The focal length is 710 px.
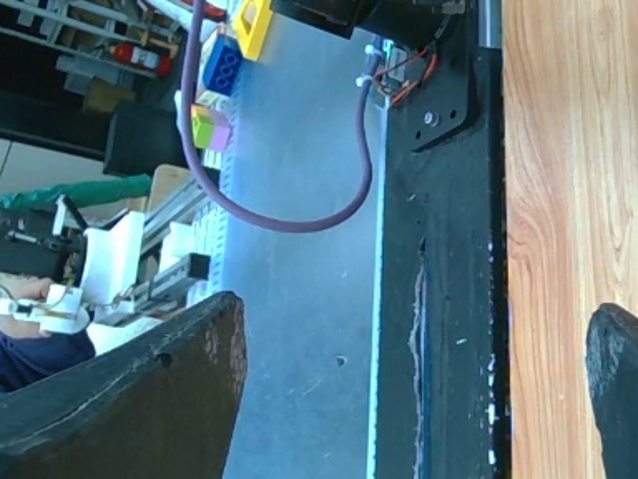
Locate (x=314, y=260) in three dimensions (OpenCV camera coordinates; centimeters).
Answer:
(-0.1, 1.8, 62.6)

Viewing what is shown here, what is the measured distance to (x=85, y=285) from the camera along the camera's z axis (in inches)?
43.88

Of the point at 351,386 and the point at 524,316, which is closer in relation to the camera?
the point at 524,316

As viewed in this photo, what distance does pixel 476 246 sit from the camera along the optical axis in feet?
1.404

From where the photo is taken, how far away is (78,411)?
0.092 meters

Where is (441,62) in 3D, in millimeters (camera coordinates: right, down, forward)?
(86, -123, 487)

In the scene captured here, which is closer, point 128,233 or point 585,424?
point 585,424

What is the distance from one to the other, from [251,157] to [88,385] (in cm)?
73.4

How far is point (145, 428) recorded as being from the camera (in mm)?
105

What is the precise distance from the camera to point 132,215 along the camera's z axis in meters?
1.137

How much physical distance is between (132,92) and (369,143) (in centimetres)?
473.5

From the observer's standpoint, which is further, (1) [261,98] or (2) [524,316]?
(1) [261,98]

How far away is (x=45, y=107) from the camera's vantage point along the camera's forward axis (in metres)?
4.598

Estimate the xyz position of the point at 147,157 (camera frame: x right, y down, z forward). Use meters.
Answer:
(-0.964, -0.478, 4.336)

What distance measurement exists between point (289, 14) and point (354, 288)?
21.3cm

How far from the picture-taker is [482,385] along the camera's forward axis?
0.398m

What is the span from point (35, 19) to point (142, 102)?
860mm

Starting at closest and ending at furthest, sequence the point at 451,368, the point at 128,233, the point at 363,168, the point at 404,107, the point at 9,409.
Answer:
1. the point at 9,409
2. the point at 451,368
3. the point at 404,107
4. the point at 363,168
5. the point at 128,233

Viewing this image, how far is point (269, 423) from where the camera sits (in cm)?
64.7

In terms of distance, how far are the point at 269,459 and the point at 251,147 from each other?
1.172 feet

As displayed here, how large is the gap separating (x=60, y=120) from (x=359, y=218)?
172.29 inches

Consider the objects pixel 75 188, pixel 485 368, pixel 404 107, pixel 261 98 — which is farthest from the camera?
pixel 75 188

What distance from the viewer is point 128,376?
10.4 centimetres
